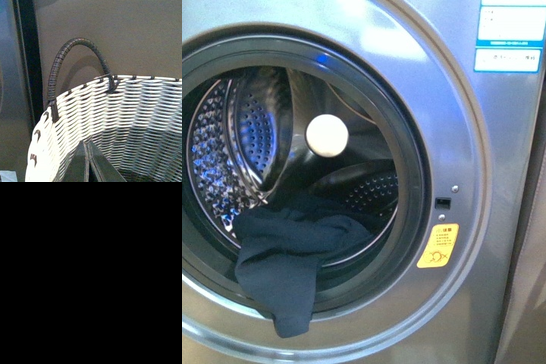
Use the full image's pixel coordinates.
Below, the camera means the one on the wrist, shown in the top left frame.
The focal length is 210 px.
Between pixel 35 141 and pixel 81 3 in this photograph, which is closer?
pixel 35 141

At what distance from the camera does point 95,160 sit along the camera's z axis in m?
0.083

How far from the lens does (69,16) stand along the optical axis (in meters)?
0.362

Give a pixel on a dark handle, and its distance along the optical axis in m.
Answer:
(78, 41), 0.337 m

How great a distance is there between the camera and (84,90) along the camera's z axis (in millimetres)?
367

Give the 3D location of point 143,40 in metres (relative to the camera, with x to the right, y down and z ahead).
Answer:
(0.094, -0.091, 0.392)

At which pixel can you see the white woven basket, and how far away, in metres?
(142,123), 0.472 metres

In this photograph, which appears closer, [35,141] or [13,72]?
[35,141]

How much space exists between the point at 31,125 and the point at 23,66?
0.452ft

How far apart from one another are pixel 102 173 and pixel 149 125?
421mm

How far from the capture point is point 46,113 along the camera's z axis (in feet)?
0.934

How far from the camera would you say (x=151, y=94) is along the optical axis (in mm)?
439

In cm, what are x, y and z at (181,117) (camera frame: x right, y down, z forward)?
(19.0, 5.7, 46.3)

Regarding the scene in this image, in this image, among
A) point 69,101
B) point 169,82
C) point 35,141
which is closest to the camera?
point 35,141

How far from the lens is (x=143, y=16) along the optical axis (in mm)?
373

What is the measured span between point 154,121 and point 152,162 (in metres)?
0.118

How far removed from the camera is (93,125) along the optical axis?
42.8 cm

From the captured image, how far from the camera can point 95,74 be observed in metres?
0.422
